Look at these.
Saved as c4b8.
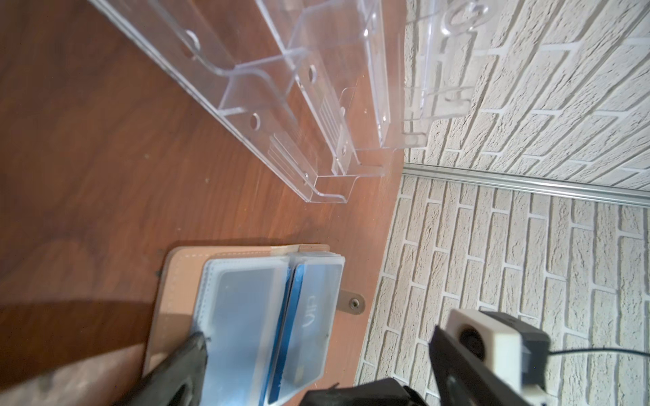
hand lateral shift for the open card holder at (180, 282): left by 5.5 cm
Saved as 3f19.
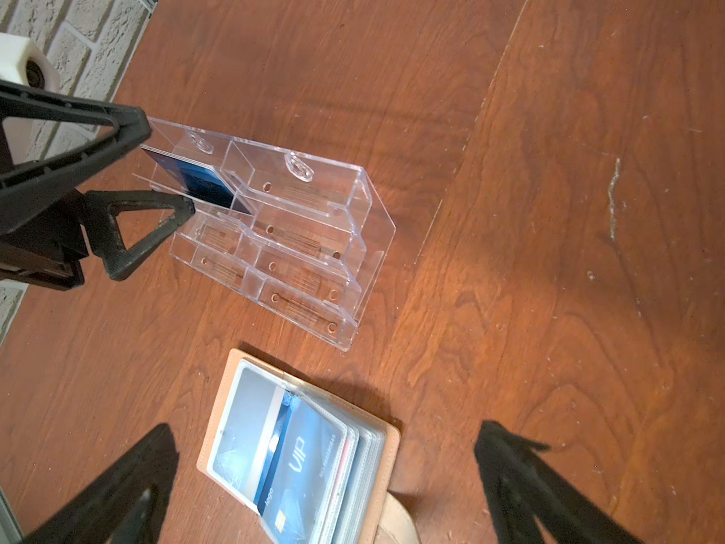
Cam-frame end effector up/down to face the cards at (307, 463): down
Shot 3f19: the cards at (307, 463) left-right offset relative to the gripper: left by 1.5 cm
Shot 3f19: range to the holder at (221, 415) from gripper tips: 21.8 cm
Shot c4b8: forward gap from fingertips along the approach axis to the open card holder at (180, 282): 0.5 cm
